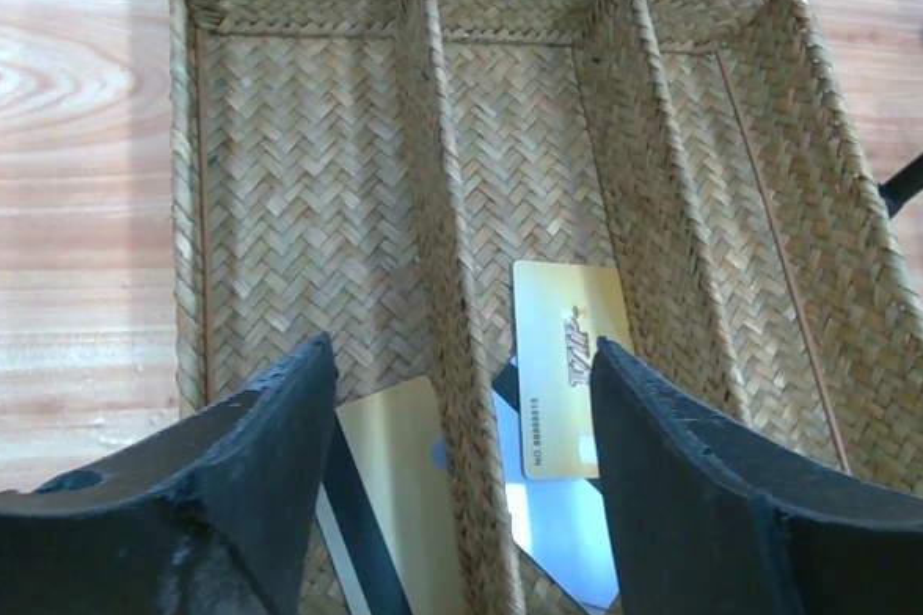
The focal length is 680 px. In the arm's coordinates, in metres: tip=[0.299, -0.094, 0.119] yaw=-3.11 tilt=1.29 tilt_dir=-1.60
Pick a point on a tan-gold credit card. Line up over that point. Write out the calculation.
Tan-gold credit card: pixel (567, 295)
Spot straight below the gripper: (399, 431)
Gap right in the image ≈ 0.066 m
Gap up in the image ≈ 0.058 m
Image right, in the arm's axes = (cos(yaw), sin(yaw)) = (cos(-3.11), sin(-3.11)) = (-1.000, -0.032)
Image up, in the arm's axes = (-sin(yaw), cos(yaw)) = (0.032, -1.000)
Move = gap right × image right + gap up × image up = 0.066 × (-1.000, -0.032) + 0.058 × (0.032, -1.000) = (-0.064, -0.060) m
New position = tip + move = (0.299, -0.094) + (-0.064, -0.060) = (0.235, -0.154) m
Distance to move = √((-0.064)² + (-0.060)²) = 0.088 m
Already lined up (within 0.02 m)? 0.088 ≥ 0.02, so no
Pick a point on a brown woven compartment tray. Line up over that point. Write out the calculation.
Brown woven compartment tray: pixel (474, 102)
Spot straight below the gripper: (399, 431)
Gap right in the image ≈ 0.026 m
Gap up in the image ≈ 0.142 m
Image right, in the arm's axes = (cos(yaw), sin(yaw)) = (cos(-3.11), sin(-3.11)) = (-1.000, -0.032)
Image up, in the arm's axes = (-sin(yaw), cos(yaw)) = (0.032, -1.000)
Move = gap right × image right + gap up × image up = 0.026 × (-1.000, -0.032) + 0.142 × (0.032, -1.000) = (-0.021, -0.143) m
New position = tip + move = (0.299, -0.094) + (-0.021, -0.143) = (0.278, -0.237) m
Distance to move = √((-0.021)² + (-0.143)²) = 0.145 m
Already lined up (within 0.02 m)? 0.145 ≥ 0.02, so no
